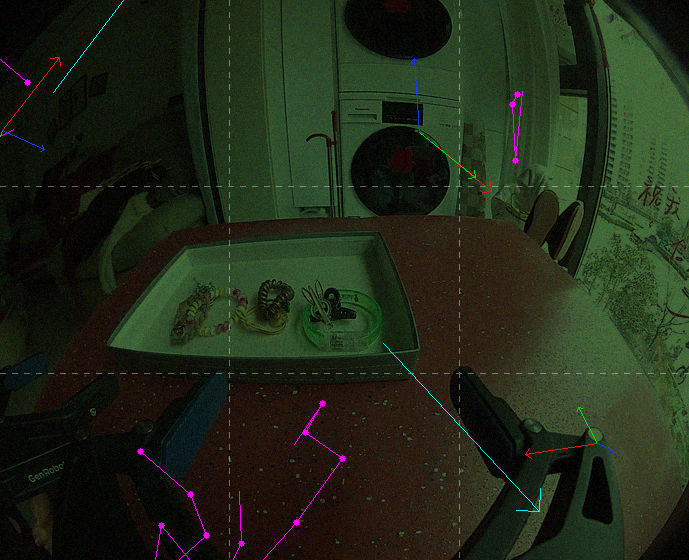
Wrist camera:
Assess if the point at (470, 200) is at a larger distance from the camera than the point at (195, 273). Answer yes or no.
yes
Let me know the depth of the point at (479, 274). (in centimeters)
31.9
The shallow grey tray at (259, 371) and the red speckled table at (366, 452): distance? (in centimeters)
9.8
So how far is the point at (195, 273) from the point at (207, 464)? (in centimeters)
27.7
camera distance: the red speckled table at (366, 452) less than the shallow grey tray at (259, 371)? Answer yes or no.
yes
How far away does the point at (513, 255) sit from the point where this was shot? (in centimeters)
35.8
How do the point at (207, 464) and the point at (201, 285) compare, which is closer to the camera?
point at (207, 464)
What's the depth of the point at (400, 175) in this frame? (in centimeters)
116.9
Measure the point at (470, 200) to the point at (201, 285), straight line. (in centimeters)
138.2
